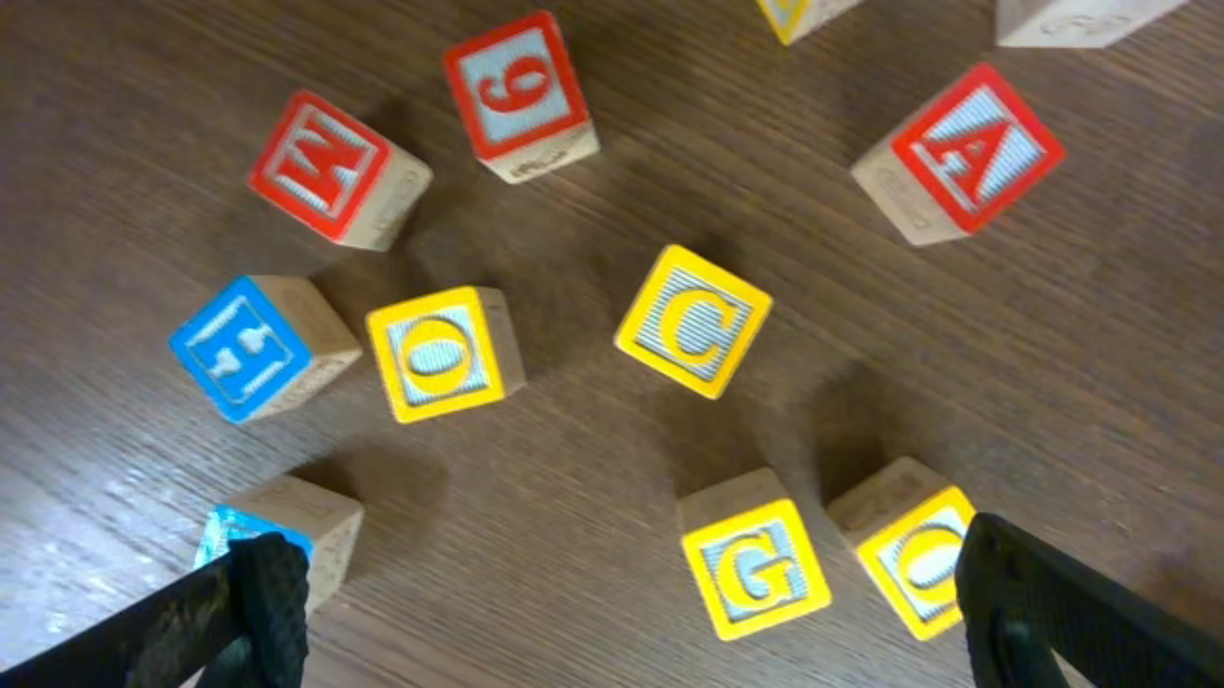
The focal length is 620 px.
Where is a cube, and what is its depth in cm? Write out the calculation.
Pixel: (264, 344)
Endpoints: (204, 393), (323, 299)
Size in the image = √((323 - 204)² + (393 - 299)²) = 152 px
Physical size ≈ 4.0 cm
Depth = focal length · physical size / size in the image = 620 · 4.0 / 152 = 16.3 cm
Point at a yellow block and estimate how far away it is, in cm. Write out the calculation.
Pixel: (444, 333)
Endpoints: (379, 370), (514, 334)
Size in the image = √((514 - 379)² + (370 - 334)²) = 140 px
Physical size ≈ 3.8 cm
Depth = focal length · physical size / size in the image = 620 · 3.8 / 140 = 16.8 cm
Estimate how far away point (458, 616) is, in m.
0.20
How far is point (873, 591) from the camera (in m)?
0.19
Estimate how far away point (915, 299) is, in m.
0.18
